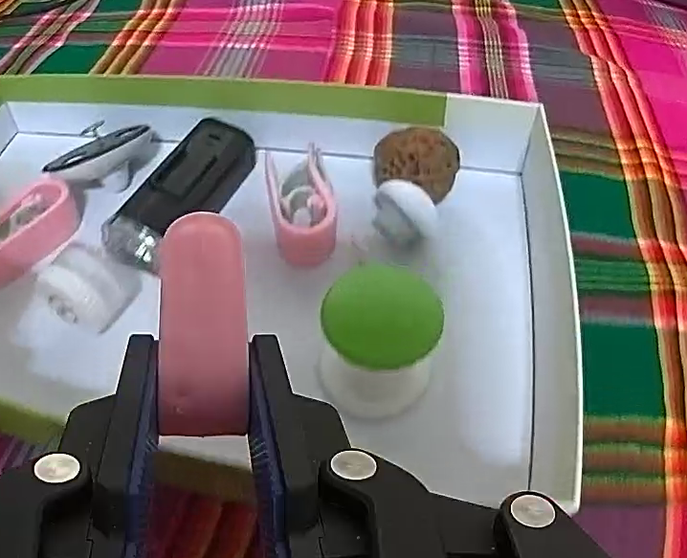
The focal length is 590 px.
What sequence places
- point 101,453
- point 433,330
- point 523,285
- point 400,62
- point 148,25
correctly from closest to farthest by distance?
point 101,453 < point 433,330 < point 523,285 < point 400,62 < point 148,25

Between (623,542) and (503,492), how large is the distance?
43 mm

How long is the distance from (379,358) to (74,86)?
6.89 inches

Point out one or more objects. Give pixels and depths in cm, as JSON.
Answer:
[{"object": "pink case", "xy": [202, 320], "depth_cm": 11.4}]

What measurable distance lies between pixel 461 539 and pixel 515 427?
10.0 centimetres

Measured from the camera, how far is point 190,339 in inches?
4.38

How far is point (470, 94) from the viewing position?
0.269 meters

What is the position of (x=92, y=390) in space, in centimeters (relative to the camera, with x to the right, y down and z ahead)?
(-7.7, 3.7, 17.2)

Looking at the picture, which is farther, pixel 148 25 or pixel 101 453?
pixel 148 25

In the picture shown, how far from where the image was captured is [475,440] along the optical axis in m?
0.167

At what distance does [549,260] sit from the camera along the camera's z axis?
7.19 inches

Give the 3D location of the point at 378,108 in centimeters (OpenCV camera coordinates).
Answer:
(1.4, -6.3, 21.4)

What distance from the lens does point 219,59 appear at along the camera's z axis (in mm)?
285

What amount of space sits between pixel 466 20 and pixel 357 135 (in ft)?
0.457

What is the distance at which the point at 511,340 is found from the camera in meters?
0.187

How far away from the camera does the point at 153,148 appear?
23.7 centimetres

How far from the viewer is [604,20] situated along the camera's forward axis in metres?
0.323

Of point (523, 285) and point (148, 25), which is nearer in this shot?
point (523, 285)
